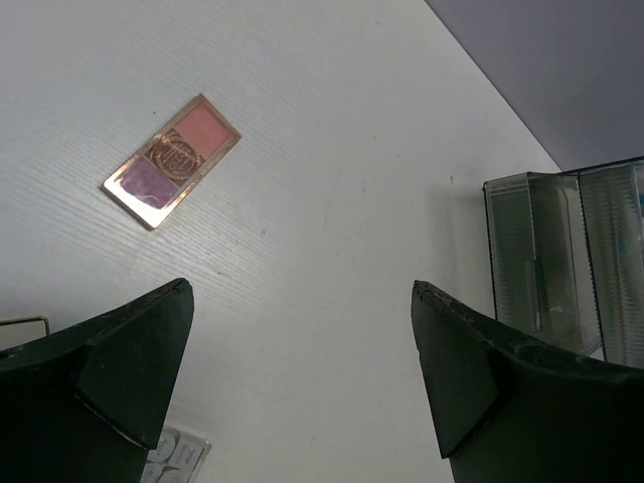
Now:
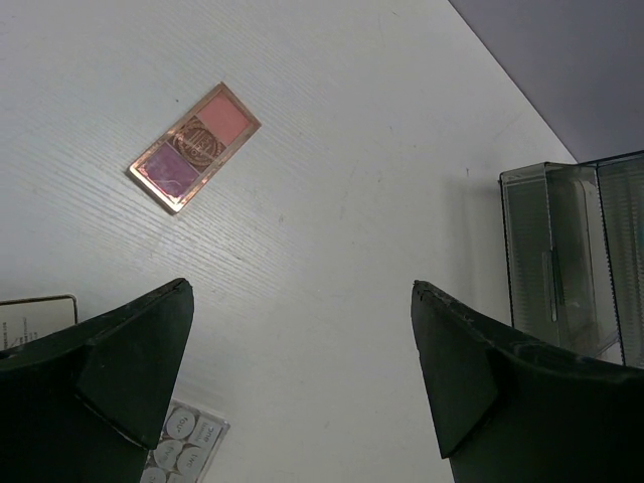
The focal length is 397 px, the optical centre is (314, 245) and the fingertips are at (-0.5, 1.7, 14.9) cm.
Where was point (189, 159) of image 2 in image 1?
[167, 173]
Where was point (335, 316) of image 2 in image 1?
[320, 330]
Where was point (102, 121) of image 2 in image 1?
[75, 135]
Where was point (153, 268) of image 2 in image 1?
[130, 285]
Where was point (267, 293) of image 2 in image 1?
[249, 308]
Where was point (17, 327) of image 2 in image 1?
out of view
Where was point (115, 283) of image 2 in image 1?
[89, 302]
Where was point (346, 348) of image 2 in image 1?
[332, 362]
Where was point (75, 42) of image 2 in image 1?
[48, 54]
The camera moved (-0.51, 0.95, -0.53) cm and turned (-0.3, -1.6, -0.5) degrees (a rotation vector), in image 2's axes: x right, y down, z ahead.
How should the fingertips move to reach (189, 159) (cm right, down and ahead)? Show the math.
Match in image 1: (167, 173)
Lens distortion: small, but there's too little parallax to triangulate reliably
Estimated depth ~ 30.5 cm
Right of the camera = (x - centre x) * depth / focal length = (189 - 314) * 30.5 / 397 = -9.6 cm
Down from the camera = (y - centre y) * depth / focal length = (159 - 245) * 30.5 / 397 = -6.6 cm
From the fingertips = (right, down, depth) - fingertips = (-9.6, -6.6, 30.5) - (-0.5, 1.7, 14.9) = (-9.1, -8.3, 15.6) cm
Between the fingers? no
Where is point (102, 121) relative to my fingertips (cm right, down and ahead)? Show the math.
Match in image 1: (75, 135)
Lens distortion: small
Without the rotation = (75, 135) rotated by (0.3, 1.6, 0.5) degrees = (90, 133)
Shift in x = 90 - 102 = -12 px
Pixels from centre = 90 - 314 = -224 px
Depth = (focal length * move right - pixels from centre * move ahead) / shift = (397 * (-0.51) - (-224) * (-0.53)) / (-12) = (-202.47 - 118.72) / (-12) = -321.19 / (-12) = 26.8 cm
Right of the camera ~ -14.5 cm
Down from the camera ~ -8.5 cm
From the fingertips = (right, down, depth) - fingertips = (-14.5, -8.5, 26.8) - (-0.5, 1.7, 14.9) = (-14.0, -10.2, 11.9) cm
Between the fingers? no
